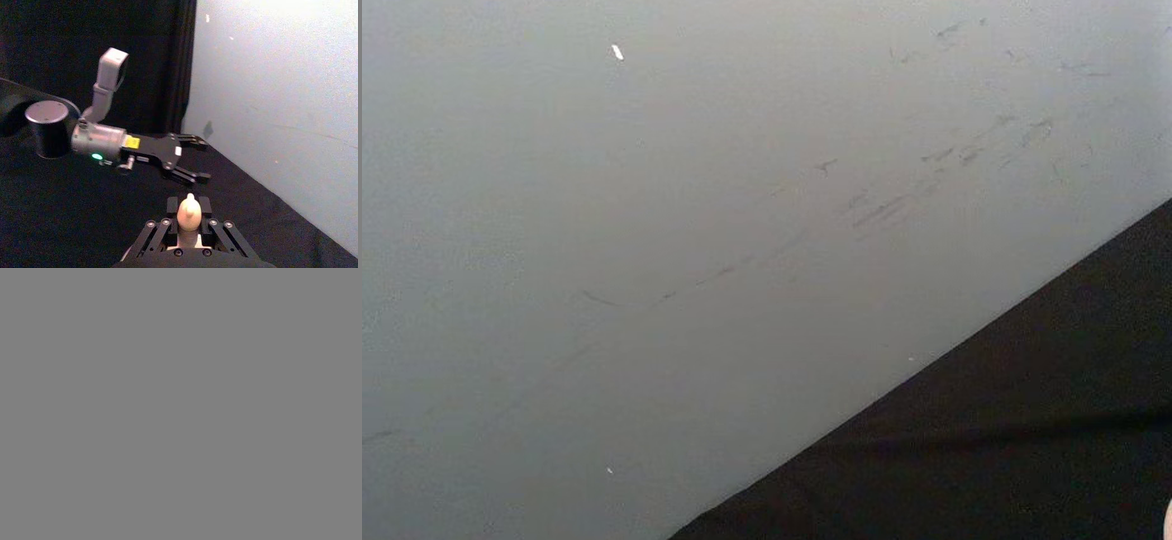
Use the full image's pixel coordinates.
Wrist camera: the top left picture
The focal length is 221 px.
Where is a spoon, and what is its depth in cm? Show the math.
Location: (188, 212)
Edges: (177, 212), (201, 212)
Span in the image = 201 − 177 = 24 px
Actual span ≈ 1.5 cm
Depth = focal length × actual span / span in the image = 221 × 1.5 / 24 = 13.8 cm
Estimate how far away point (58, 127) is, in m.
0.331
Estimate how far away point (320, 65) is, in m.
0.435
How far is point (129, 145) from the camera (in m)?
0.356
